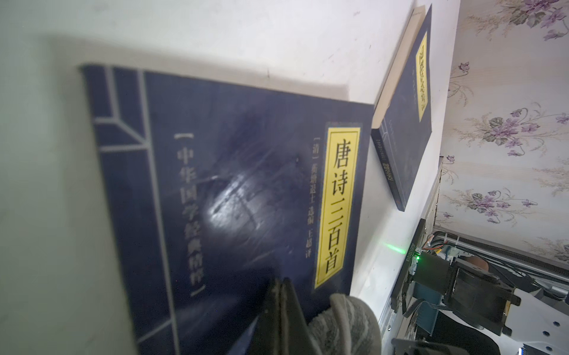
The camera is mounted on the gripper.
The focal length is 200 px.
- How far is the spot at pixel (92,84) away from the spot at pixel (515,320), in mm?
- 540mm
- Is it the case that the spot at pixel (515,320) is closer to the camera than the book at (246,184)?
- No
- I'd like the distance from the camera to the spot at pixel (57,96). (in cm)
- 3.8cm
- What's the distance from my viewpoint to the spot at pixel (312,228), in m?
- 0.108m
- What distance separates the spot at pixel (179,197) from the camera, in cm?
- 5.7cm
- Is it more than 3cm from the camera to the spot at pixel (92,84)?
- Yes
